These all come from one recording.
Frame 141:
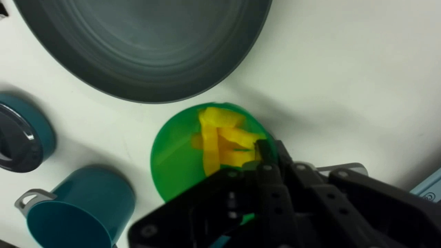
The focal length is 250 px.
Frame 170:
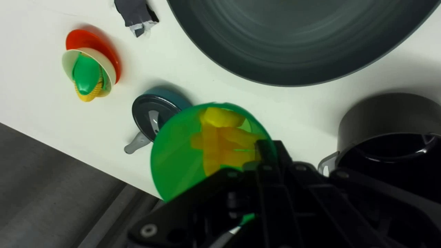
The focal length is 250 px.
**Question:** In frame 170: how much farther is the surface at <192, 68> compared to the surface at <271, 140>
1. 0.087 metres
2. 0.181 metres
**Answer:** 2. 0.181 metres

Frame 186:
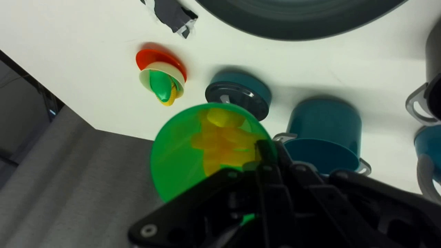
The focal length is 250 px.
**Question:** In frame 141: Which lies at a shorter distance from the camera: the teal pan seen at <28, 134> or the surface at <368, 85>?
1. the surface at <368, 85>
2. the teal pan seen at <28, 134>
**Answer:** 1. the surface at <368, 85>

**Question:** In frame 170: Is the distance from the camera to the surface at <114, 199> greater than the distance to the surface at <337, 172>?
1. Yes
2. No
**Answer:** 1. Yes

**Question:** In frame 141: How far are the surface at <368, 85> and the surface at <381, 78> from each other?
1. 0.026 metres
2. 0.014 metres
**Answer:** 2. 0.014 metres

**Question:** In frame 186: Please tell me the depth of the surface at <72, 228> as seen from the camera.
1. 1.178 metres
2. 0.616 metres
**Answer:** 1. 1.178 metres

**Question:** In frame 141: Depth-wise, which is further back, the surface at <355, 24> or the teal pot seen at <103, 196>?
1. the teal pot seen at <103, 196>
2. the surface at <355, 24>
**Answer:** 1. the teal pot seen at <103, 196>

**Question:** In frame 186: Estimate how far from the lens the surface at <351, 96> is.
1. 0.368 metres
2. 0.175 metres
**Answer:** 1. 0.368 metres

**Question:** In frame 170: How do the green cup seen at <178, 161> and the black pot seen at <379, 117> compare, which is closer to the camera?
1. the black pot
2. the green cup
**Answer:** 2. the green cup

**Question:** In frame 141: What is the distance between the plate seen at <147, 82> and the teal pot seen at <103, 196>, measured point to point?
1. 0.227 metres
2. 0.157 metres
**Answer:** 2. 0.157 metres

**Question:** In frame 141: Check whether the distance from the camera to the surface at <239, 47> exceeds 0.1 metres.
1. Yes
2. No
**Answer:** 1. Yes

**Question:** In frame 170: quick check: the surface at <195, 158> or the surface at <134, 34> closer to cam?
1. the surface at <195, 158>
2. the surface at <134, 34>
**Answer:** 1. the surface at <195, 158>

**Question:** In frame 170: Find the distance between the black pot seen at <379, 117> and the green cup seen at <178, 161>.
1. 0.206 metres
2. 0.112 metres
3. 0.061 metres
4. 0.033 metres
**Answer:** 1. 0.206 metres

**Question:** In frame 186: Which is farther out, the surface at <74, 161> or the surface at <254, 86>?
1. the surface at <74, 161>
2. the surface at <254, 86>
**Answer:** 1. the surface at <74, 161>

